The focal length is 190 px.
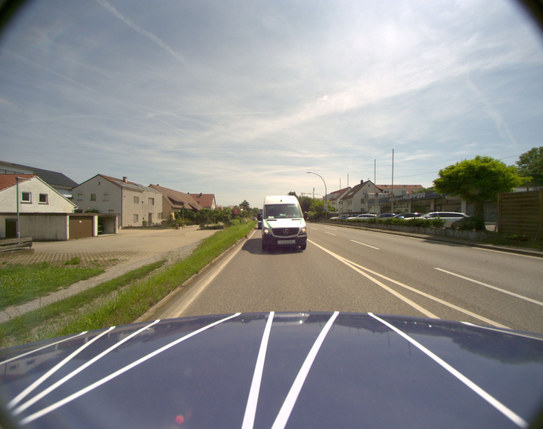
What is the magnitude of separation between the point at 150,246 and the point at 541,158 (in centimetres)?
5757

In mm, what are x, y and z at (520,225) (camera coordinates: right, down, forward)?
(9836, 352, 7561)

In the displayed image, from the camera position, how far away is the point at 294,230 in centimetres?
784

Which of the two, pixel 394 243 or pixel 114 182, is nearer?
pixel 394 243

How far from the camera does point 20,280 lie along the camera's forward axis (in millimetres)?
6119

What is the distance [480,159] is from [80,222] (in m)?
31.2

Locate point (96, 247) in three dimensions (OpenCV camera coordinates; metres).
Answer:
(-12.77, 2.23, 13.84)

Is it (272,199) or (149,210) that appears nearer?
(272,199)

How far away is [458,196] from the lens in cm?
1033

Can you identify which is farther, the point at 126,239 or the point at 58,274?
the point at 126,239

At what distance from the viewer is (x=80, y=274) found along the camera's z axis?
265 inches

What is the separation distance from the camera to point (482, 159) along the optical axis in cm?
998

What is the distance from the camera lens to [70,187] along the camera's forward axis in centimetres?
3563

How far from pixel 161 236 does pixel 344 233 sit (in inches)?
765

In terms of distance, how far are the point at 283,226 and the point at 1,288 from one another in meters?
8.65

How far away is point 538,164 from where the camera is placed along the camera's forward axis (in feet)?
100

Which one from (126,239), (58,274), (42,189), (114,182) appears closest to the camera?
(58,274)

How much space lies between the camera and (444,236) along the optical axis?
11037 millimetres

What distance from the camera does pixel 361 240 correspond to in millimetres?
11923

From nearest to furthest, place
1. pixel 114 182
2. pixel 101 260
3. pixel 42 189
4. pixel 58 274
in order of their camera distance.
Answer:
pixel 58 274, pixel 101 260, pixel 42 189, pixel 114 182

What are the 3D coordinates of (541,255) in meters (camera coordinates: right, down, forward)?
(9.11, 1.31, 6.47)

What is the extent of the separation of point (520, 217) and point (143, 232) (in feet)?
117

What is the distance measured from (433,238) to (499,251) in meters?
4.52
